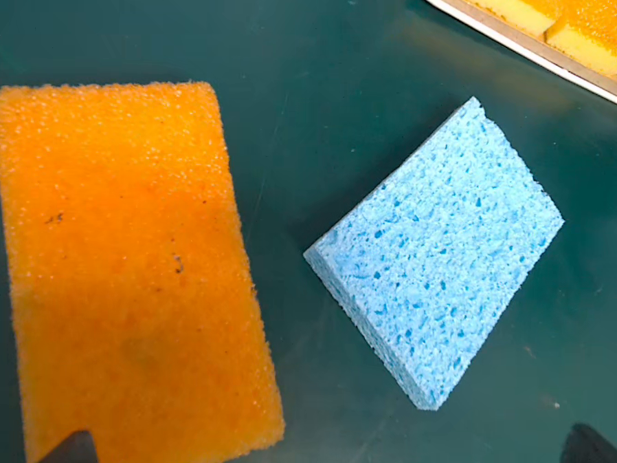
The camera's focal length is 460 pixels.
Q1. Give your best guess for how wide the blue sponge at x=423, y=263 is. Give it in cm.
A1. 7.4 cm

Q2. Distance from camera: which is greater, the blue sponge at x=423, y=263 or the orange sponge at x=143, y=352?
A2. The blue sponge

